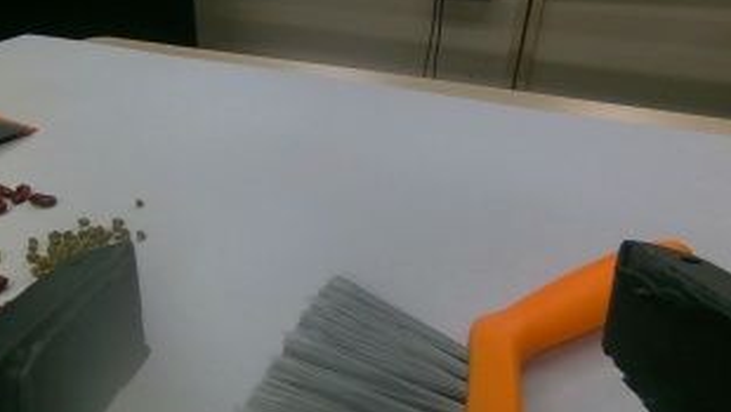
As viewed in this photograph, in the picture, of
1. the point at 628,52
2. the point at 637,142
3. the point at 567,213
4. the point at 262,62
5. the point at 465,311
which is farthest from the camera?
the point at 628,52

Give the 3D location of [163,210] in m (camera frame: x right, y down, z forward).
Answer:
(-0.106, 0.002, 0.262)

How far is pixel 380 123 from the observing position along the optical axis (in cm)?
37.3

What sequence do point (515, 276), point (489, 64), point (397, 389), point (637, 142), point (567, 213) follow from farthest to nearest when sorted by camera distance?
point (489, 64) > point (637, 142) > point (567, 213) > point (515, 276) > point (397, 389)

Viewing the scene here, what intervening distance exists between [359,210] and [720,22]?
1349mm

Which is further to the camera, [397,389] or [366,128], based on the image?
[366,128]

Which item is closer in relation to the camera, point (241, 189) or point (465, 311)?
point (465, 311)

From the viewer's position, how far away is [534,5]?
1.381 metres

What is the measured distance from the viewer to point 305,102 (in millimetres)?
408

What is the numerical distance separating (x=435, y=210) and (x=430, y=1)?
129.8 centimetres

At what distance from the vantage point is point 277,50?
1.632m

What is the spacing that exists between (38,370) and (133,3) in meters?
1.310

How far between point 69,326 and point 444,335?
14.6 cm

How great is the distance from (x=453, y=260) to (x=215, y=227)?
116 millimetres

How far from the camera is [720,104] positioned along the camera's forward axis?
1.323m

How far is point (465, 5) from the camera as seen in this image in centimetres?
142.4

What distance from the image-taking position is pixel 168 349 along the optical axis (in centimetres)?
18.1

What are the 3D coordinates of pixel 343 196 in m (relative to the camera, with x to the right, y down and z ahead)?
(-0.013, -0.005, 0.281)

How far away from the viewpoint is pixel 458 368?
0.174 metres

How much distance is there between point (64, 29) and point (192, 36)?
40.4 centimetres

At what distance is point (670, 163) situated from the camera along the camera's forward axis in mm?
329

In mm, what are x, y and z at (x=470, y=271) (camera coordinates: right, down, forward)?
(46, 29, 228)

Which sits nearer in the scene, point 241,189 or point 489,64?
point 241,189
